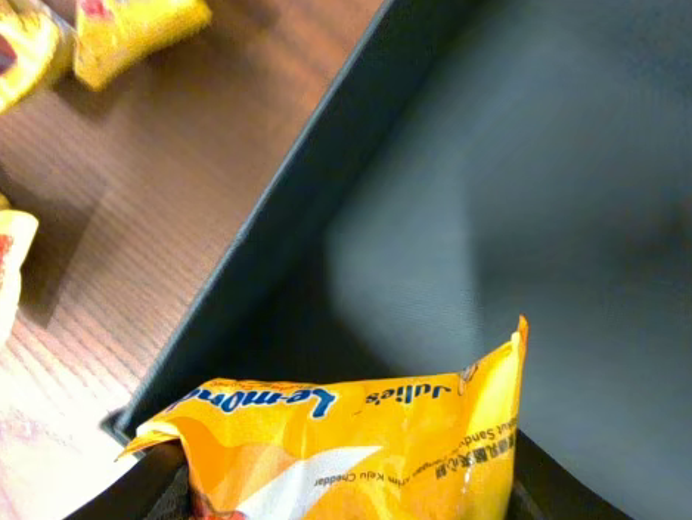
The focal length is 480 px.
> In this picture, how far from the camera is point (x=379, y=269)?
Point (x=379, y=269) sits about 186 millimetres away.
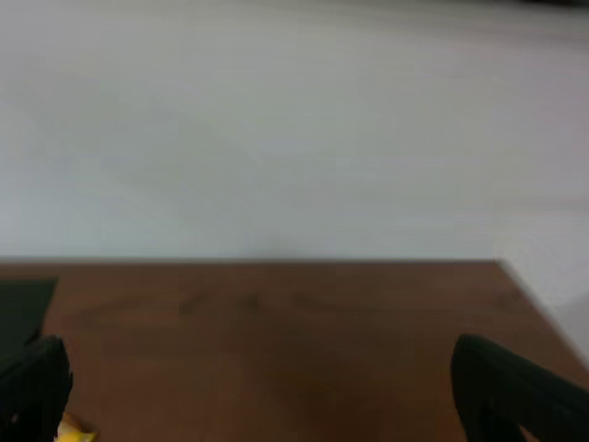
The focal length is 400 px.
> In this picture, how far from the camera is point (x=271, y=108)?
Point (x=271, y=108) sits about 489 millimetres away.
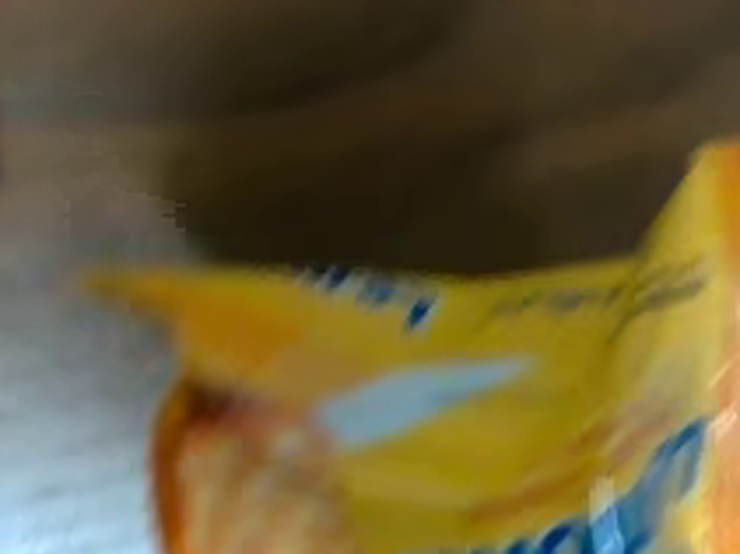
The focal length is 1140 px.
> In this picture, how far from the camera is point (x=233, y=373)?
Point (x=233, y=373) sits about 108 millimetres away.
